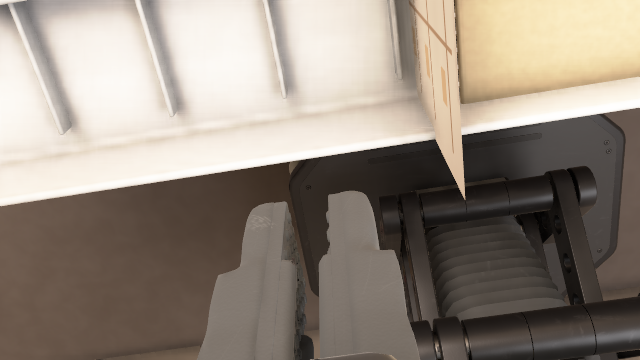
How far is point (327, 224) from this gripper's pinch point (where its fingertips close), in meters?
0.779

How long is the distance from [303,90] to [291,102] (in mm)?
10

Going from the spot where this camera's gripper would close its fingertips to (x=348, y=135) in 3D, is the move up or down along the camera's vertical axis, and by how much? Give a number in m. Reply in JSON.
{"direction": "up", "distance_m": 0.040}

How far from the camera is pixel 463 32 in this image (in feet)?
0.965

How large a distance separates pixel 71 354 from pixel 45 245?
0.310 meters

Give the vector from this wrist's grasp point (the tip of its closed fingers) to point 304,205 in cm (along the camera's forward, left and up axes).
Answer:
(76.1, 2.4, -2.4)

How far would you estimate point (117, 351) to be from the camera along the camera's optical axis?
1374 mm

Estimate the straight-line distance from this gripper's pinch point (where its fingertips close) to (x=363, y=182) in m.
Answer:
0.747

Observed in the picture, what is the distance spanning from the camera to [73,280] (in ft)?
4.197

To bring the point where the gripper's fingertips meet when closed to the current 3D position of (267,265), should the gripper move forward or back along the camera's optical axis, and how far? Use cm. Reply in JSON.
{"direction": "back", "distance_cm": 3.1}

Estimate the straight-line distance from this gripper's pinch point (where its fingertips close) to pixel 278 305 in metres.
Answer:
0.045

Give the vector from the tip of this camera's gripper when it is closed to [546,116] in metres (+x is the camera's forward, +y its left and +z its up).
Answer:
(0.126, -0.113, 0.048)

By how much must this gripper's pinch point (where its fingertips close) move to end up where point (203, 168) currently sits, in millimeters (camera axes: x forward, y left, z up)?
(138, 59, 22)

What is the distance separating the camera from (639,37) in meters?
0.296

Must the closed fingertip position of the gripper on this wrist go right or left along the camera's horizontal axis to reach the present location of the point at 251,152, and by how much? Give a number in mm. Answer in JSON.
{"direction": "left", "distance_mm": 35}

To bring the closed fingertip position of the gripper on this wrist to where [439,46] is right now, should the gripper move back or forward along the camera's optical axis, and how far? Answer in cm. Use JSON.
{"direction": "forward", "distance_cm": 8.1}

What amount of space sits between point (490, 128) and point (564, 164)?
67.1 cm

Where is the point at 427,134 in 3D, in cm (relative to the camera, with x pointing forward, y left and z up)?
(28.7, -5.4, 2.3)

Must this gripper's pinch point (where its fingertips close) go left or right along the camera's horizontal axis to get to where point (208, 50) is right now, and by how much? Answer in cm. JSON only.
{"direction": "left", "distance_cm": 6.1}

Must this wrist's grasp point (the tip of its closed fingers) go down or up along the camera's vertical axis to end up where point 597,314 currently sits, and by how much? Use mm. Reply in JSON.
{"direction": "down", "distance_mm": 98}
